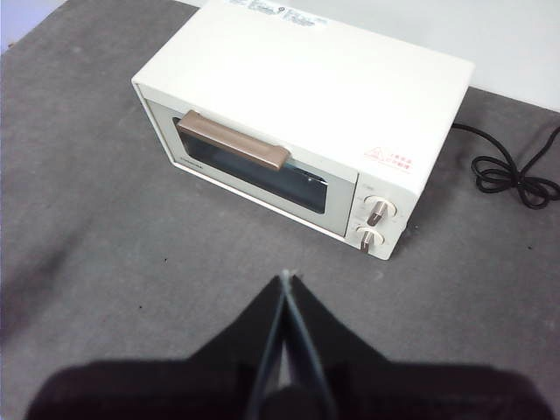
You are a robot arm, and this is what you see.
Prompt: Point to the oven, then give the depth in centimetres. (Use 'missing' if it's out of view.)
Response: <306, 122>, 42.8cm

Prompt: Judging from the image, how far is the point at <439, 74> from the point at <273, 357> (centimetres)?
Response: 44.7

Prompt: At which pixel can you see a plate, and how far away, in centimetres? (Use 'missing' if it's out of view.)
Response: missing

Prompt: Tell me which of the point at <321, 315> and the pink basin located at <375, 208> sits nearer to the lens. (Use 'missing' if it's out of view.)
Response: missing

